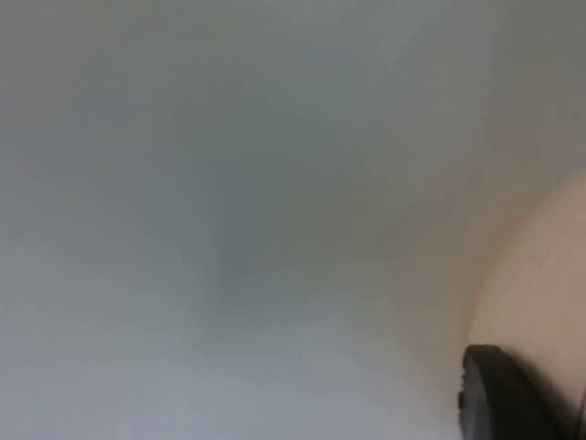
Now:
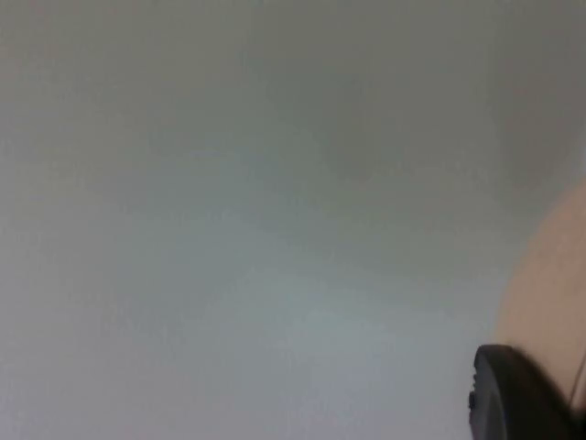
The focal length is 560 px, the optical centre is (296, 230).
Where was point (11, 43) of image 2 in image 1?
out of view
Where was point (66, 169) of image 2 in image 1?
out of view
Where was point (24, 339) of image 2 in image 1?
out of view
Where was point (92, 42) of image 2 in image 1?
out of view
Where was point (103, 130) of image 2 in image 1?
out of view
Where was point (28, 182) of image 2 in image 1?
out of view
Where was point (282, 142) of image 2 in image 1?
[261, 290]
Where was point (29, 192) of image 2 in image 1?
out of view
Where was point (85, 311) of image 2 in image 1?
out of view
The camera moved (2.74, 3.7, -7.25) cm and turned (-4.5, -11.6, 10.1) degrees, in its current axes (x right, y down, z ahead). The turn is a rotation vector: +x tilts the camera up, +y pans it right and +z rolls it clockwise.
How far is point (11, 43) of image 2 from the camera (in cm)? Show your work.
Same point in image 1: out of view, so can't triangulate
Estimated depth ≈ 19.1 cm
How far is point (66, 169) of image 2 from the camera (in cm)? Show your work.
Same point in image 1: out of view, so can't triangulate
Estimated depth ≈ 20.3 cm
